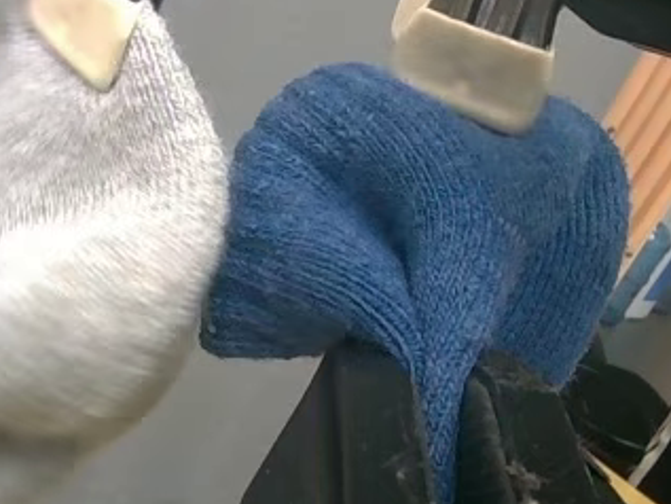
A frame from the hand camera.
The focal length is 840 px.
Query: Which object, the surface at (481, 113) or the surface at (360, 469), has more distance to the camera?
Result: The surface at (481, 113).
Query: I'd like the distance from the camera to the surface at (669, 20). A rough figure will do.
Result: ~8 centimetres.
Query: Please tell me the depth of the blue sock located at (388, 210) as seen from the camera. A rough figure will do.
Result: ~9 centimetres.
Query: How far does the camera sit from the surface at (377, 85)? A rough figure will do.
Result: ~10 centimetres.
Query: What distance is there between the surface at (481, 113) and the blue sock located at (388, 210)? A rough figure will do.
Result: ~2 centimetres.
Query: Please tell me the depth of the surface at (316, 333) as seen from the camera. A rough figure will do.
Result: ~9 centimetres.
